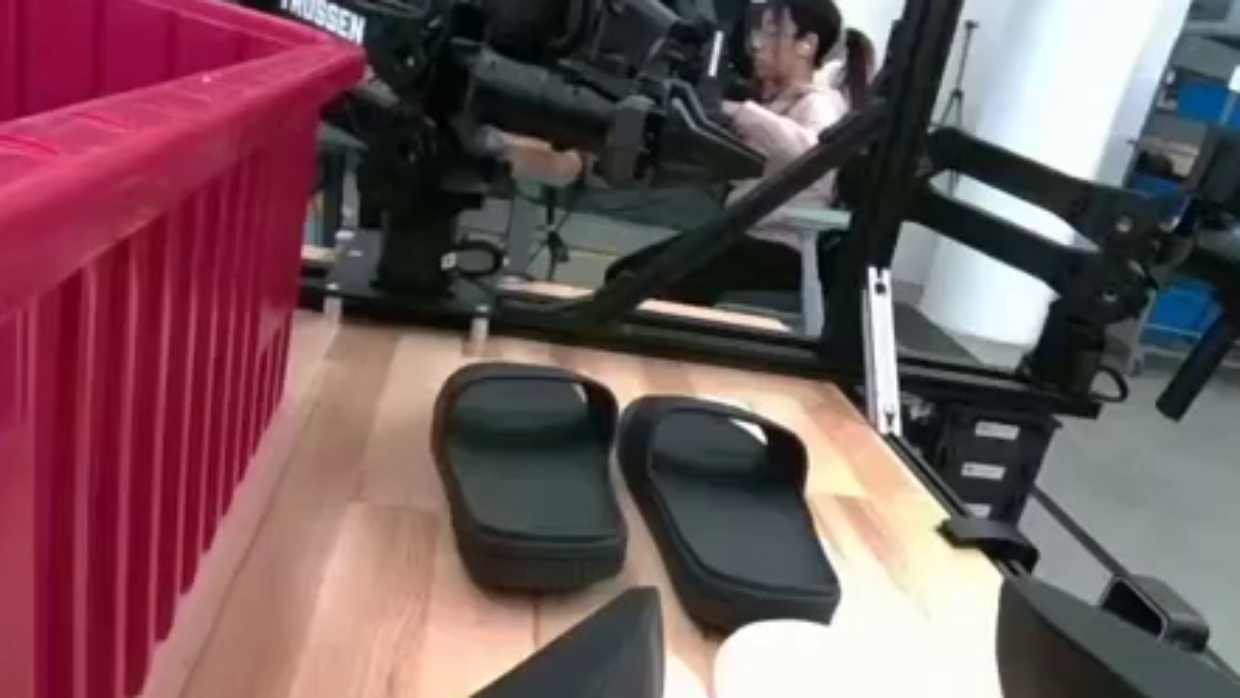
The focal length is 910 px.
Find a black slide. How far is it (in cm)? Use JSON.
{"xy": [521, 417], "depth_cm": 53.6}
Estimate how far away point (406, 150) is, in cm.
65.2
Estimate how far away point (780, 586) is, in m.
0.41
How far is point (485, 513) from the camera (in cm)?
41.5
